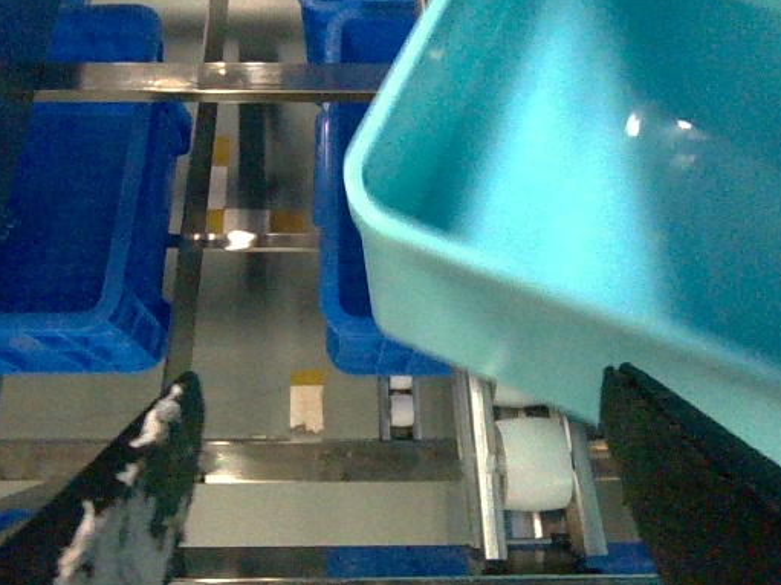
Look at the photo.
forward gap from fingertips along the gripper's axis to the light turquoise rectangular plastic tub (millimeters)	171
